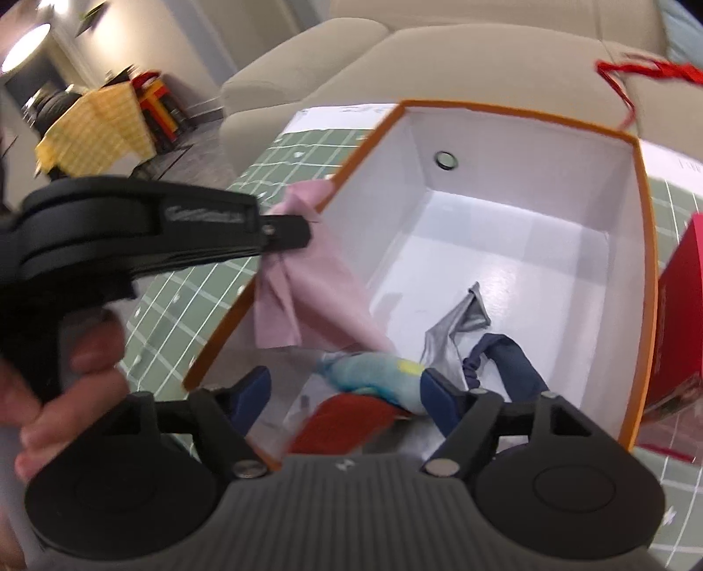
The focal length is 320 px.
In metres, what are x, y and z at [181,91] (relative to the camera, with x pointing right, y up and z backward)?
(-1.338, 1.653, -2.033)

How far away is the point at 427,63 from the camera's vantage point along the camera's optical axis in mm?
581

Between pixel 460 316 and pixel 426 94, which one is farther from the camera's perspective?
pixel 426 94

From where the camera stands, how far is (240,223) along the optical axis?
9.8 centimetres

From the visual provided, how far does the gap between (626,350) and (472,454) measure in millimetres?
132

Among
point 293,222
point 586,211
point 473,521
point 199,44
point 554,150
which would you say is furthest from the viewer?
point 199,44

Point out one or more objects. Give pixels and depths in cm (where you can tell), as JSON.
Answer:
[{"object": "dark blue cloth", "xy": [514, 364], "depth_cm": 20.7}, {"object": "yellow-clothed table", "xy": [96, 127], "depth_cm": 141.0}, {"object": "pink cloth", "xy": [311, 290]}, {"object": "red cloth", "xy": [346, 422]}, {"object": "grey cloth", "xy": [456, 326], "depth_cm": 23.9}, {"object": "light blue soft toy", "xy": [373, 377], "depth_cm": 19.9}]

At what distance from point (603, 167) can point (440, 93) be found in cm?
39.3

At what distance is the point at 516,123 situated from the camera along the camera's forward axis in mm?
214

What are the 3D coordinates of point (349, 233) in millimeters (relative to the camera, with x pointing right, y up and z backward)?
(2, 49, -253)

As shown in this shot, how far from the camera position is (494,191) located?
0.29m

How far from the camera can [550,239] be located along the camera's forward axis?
0.855ft

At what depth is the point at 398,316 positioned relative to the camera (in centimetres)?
27.6

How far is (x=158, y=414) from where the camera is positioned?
0.07m

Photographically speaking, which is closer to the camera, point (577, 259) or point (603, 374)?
point (603, 374)

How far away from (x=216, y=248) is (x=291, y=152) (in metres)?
0.47

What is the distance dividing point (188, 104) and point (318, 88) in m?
2.19

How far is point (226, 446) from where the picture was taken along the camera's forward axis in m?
0.06
